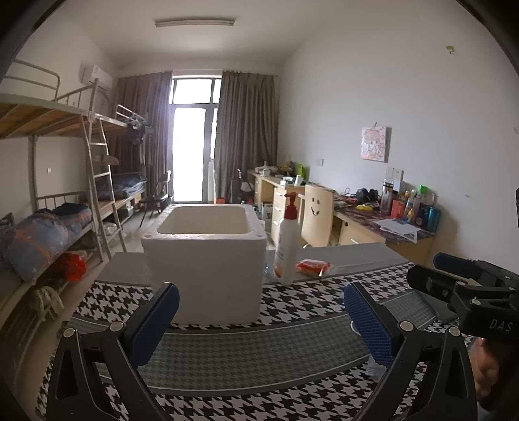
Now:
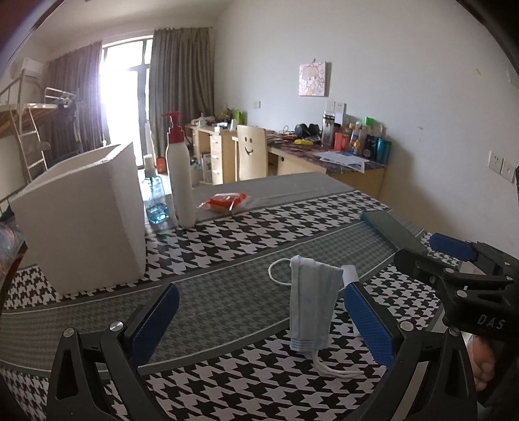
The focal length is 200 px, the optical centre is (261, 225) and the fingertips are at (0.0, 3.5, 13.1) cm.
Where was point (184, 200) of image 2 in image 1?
[290, 265]
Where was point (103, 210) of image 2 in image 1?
[247, 270]
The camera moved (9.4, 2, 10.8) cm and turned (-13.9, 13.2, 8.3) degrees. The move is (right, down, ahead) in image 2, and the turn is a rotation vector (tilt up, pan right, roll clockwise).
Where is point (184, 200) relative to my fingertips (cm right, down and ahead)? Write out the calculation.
Match in image 1: (290, 265)
Lens distortion: too large to triangulate
Depth by eye ≈ 31.0 cm
Right of the camera ≈ -12.5 cm
Down from the camera ≈ -4.2 cm
Offset = (right, down, depth) − fingertips = (-12.5, -4.2, 31.0) − (0.0, 3.5, 13.1) = (-12.5, -7.7, 17.9) cm
Is that point where the fingertips would close? no
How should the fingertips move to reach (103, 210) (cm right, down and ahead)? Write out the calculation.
Match in image 1: (247, 270)
Lens distortion: too large to triangulate
Depth by eye ≈ 16.2 cm
Right of the camera ≈ -16.6 cm
Down from the camera ≈ -1.7 cm
Offset = (right, down, depth) − fingertips = (-16.6, -1.7, 16.2) − (0.0, 3.5, 13.1) = (-16.6, -5.2, 3.1) cm
Is that point where the fingertips would close? no
